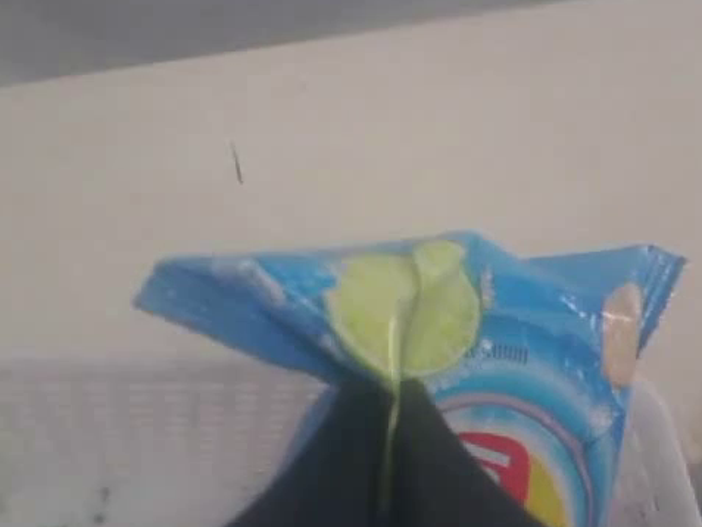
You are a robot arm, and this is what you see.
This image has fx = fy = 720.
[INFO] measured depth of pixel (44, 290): 13 inches
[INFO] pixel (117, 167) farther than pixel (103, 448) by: 3 inches
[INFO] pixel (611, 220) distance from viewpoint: 16 inches
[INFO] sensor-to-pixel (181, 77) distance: 17 inches
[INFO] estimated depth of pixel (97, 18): 15 inches
